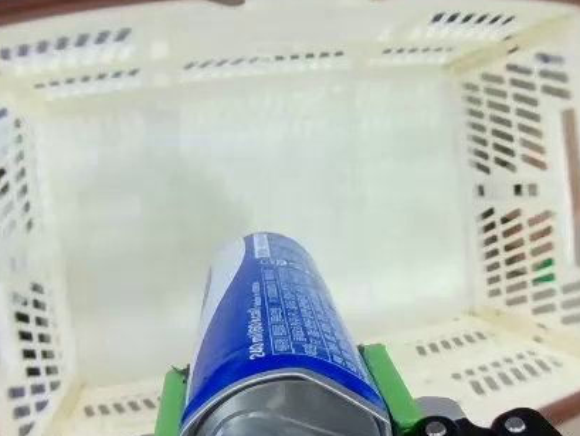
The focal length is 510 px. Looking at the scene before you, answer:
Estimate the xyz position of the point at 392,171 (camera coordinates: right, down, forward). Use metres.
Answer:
(0.089, -0.041, 0.441)

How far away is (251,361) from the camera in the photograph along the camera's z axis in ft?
0.353

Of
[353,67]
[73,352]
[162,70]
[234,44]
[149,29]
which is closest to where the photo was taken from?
[149,29]

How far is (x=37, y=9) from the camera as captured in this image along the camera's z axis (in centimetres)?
19.6

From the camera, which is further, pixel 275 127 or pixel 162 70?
pixel 275 127

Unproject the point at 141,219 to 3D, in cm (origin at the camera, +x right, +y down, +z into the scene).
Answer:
(-11.8, 0.1, 39.8)

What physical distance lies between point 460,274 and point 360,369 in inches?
14.47

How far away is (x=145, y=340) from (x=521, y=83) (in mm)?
358

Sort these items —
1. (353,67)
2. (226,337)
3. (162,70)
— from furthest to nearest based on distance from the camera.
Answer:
(353,67) > (162,70) > (226,337)

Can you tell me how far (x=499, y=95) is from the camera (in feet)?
1.256

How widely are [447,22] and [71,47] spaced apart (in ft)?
0.754

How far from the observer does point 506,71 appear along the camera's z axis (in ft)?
1.206

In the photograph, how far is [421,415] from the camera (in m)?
0.110

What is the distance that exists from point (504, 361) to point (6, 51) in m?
0.375

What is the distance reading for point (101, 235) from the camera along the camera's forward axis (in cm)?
39.2

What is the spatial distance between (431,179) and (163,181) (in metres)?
0.233

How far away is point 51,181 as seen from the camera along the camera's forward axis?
380 millimetres

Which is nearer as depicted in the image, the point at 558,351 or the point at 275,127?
the point at 558,351

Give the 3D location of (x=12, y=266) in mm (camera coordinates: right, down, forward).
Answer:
(-168, 29, 280)

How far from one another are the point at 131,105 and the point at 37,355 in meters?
0.207

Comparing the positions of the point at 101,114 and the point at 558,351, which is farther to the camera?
the point at 101,114

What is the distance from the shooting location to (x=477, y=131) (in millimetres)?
426

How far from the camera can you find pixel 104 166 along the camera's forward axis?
0.390 m
